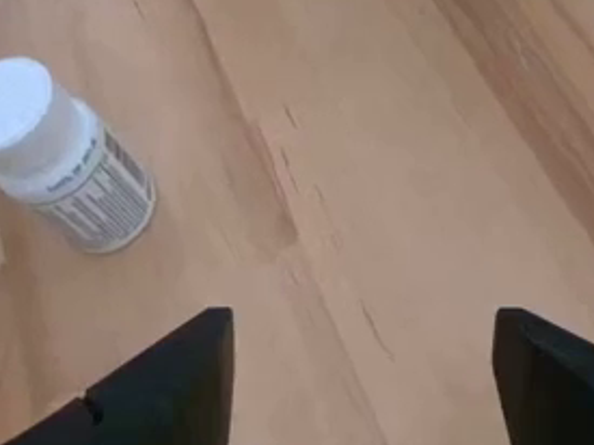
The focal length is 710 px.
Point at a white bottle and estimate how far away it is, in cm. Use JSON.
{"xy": [59, 163], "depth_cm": 27.8}
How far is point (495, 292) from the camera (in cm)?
29.1
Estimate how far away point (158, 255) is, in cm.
33.3
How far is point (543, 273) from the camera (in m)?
0.291
